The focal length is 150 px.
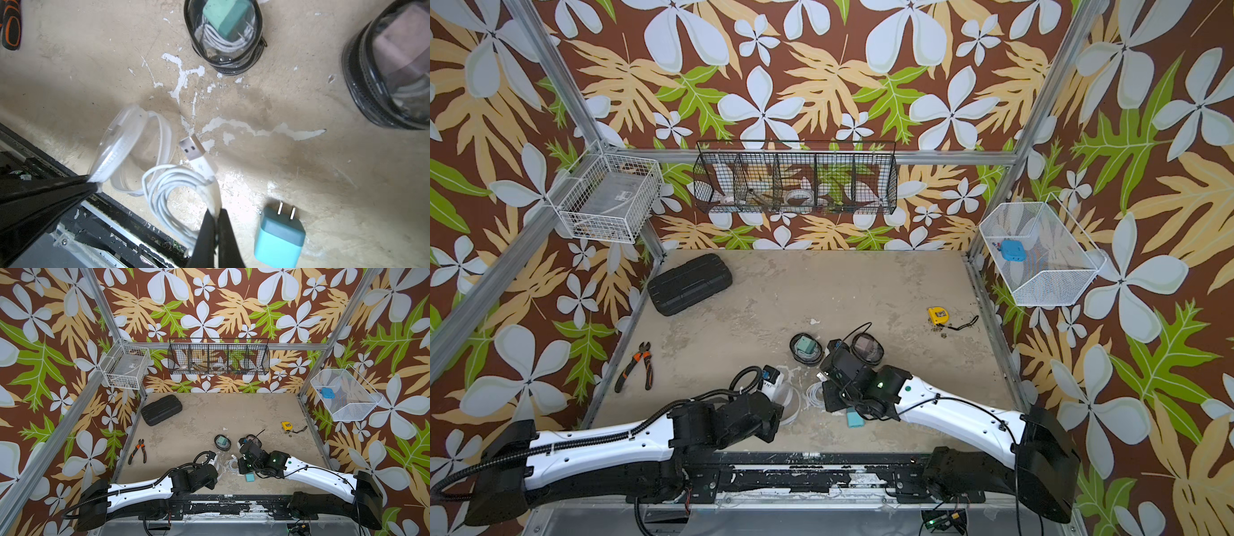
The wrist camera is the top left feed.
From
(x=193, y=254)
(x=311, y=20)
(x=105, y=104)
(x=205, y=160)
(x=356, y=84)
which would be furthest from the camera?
(x=105, y=104)

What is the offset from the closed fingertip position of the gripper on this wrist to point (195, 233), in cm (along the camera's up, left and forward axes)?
(-1.5, 1.4, 1.0)

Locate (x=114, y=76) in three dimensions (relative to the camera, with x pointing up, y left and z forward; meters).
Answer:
(0.086, 0.161, 0.244)

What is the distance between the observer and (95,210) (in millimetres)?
251

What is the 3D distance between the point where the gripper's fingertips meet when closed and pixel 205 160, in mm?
37

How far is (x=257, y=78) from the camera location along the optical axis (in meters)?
0.185

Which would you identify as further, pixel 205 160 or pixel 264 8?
pixel 264 8

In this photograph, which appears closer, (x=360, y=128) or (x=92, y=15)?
(x=360, y=128)

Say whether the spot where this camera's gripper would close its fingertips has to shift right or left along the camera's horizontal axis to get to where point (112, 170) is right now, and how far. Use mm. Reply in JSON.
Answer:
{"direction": "left", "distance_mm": 92}

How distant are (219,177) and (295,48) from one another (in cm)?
17.1

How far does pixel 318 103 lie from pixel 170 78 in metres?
0.191

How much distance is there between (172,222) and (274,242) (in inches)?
4.32

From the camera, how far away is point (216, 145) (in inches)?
7.77

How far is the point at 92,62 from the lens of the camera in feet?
0.846

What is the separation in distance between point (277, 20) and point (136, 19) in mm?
207

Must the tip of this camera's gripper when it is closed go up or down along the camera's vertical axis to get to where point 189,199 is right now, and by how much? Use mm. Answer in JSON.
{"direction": "down", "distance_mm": 34}

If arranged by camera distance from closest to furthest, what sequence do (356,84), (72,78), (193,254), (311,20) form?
(193,254)
(356,84)
(311,20)
(72,78)

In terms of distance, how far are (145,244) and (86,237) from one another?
0.372 ft

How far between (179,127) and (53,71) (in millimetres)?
284

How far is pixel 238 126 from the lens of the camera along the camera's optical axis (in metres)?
0.190

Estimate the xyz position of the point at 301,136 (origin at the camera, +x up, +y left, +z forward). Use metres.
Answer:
(-0.003, -0.099, 0.171)

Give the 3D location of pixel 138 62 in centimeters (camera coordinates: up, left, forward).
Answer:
(10.3, 11.7, 23.3)

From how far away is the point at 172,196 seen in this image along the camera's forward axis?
0.214 m

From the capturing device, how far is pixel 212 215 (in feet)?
0.284

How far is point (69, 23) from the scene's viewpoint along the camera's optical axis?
0.902ft

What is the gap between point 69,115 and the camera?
0.271 metres

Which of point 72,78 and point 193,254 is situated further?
point 72,78
